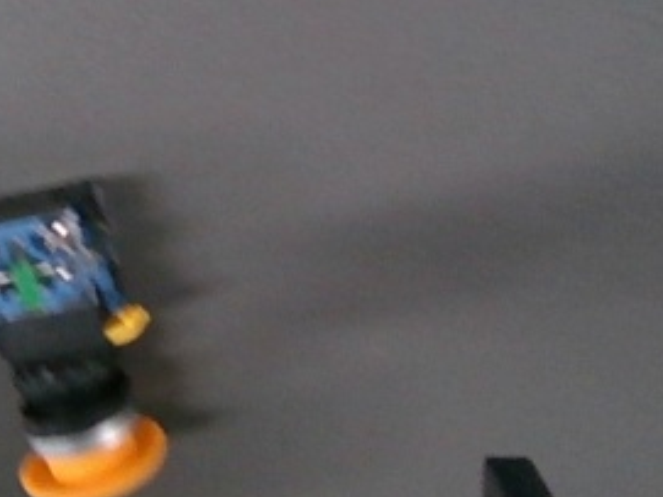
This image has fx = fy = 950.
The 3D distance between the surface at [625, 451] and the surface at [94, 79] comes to 18.5 cm.
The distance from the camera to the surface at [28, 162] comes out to 24.5 cm.
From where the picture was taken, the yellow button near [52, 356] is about 23.6 cm away.
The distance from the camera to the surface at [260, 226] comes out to 25.6 cm.
